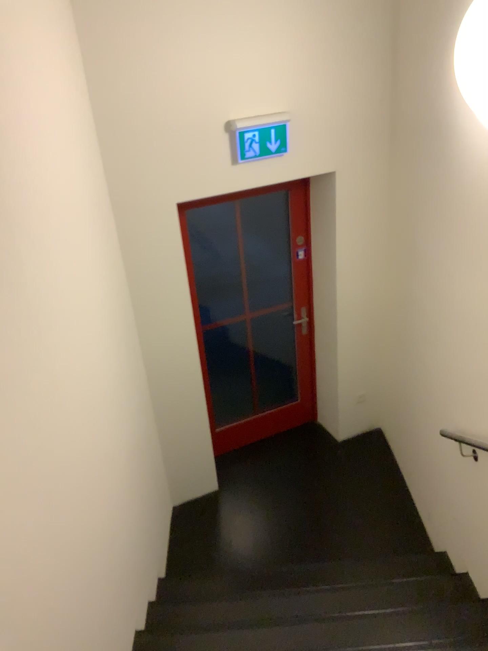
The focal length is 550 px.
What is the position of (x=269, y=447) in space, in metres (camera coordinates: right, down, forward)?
(0.21, 1.03, 4.33)

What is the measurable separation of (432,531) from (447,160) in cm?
213

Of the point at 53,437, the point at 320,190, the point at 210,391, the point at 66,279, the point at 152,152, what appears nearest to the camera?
the point at 53,437

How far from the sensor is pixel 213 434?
416cm

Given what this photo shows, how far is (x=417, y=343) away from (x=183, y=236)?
1496 mm

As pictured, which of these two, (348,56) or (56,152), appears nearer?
(56,152)

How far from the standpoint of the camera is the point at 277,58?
115 inches

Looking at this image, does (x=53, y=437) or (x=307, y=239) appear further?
(x=307, y=239)

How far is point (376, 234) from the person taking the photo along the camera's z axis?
362cm

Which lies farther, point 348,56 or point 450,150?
point 348,56

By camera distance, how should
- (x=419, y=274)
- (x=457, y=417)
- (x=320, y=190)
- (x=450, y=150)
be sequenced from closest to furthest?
(x=450, y=150) < (x=457, y=417) < (x=419, y=274) < (x=320, y=190)

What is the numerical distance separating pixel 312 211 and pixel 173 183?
1.02 meters

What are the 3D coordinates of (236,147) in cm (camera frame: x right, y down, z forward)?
(-4, -94, 300)

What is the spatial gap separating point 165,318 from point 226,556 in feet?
5.00

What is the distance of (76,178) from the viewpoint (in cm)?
226

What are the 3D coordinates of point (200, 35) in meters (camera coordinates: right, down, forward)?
(-0.21, -1.41, 2.71)

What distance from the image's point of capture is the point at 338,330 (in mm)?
3951

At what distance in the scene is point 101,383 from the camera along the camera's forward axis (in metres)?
2.35

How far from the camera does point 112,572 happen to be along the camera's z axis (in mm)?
2221

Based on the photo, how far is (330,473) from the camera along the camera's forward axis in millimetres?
4012

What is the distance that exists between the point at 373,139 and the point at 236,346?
71.2 inches

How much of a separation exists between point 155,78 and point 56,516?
6.81 ft

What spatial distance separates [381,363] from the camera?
158 inches
